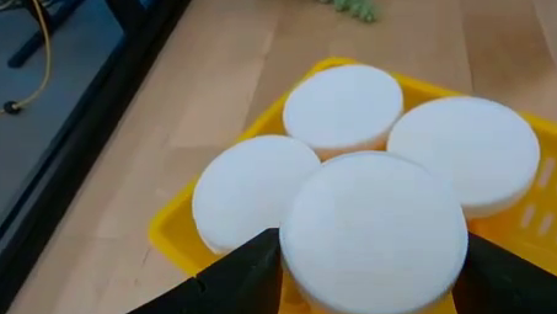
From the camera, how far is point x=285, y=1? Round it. 35 centimetres
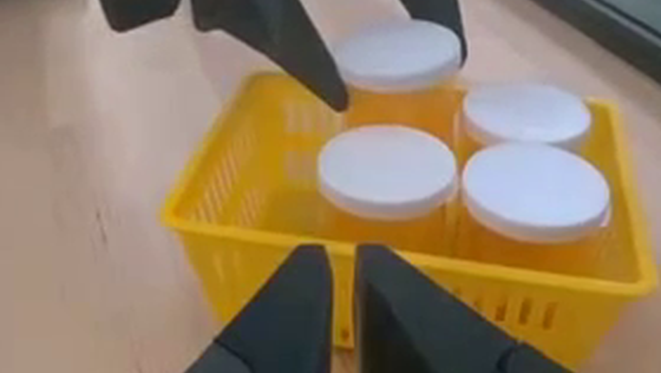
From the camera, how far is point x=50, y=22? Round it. 52 centimetres
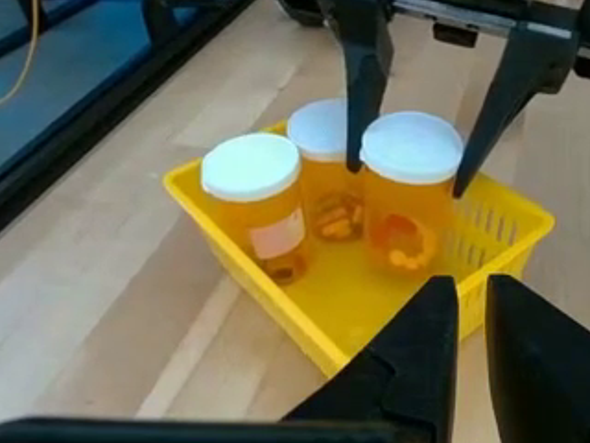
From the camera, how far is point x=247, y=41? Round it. 55 centimetres
